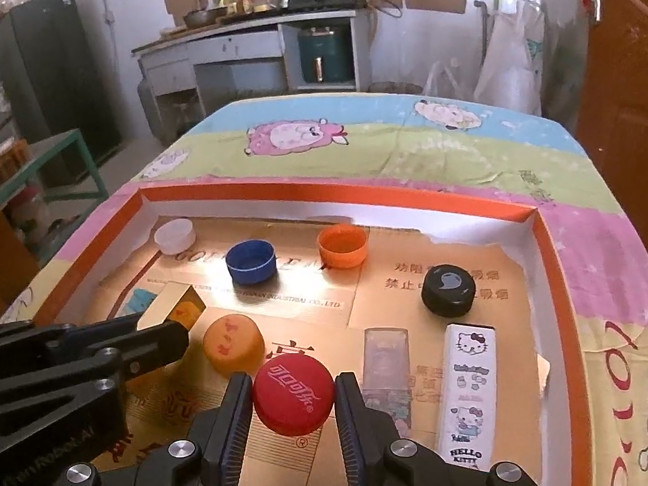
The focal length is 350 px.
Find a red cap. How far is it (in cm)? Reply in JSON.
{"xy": [291, 388], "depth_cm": 11.7}
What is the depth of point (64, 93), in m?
1.747
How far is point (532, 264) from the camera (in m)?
0.173
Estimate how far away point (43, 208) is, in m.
1.557
